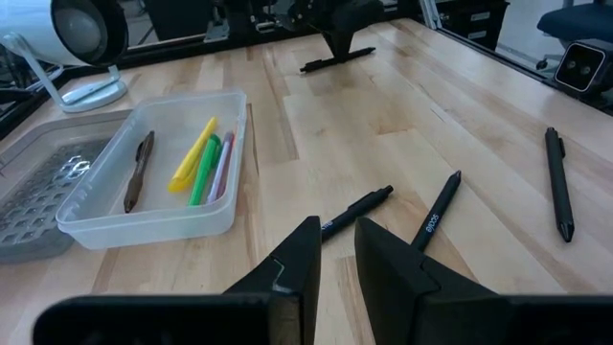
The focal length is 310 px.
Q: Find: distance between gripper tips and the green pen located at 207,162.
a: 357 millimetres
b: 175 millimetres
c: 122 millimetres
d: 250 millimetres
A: d
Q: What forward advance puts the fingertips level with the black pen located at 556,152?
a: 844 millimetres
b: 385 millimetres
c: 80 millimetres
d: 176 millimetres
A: d
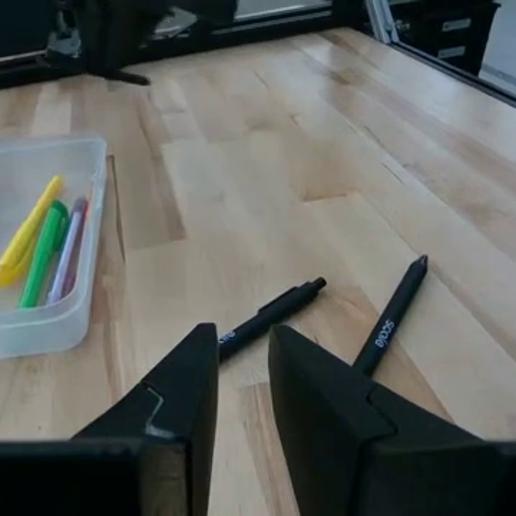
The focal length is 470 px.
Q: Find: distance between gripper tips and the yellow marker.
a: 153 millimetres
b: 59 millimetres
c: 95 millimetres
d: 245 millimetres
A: d
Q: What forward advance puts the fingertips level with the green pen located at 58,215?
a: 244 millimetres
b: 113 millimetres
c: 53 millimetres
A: a
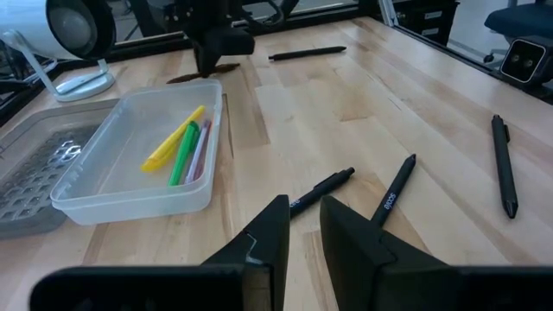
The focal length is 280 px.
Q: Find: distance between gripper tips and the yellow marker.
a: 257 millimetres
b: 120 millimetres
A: a
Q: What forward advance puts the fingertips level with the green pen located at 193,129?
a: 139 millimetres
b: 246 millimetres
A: b
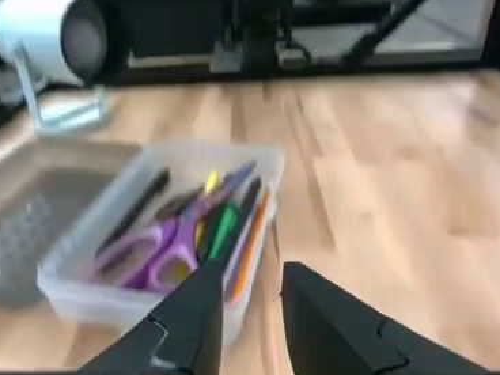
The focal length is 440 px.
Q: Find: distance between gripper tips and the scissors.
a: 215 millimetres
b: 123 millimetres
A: a
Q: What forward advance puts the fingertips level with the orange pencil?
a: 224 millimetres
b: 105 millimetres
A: a
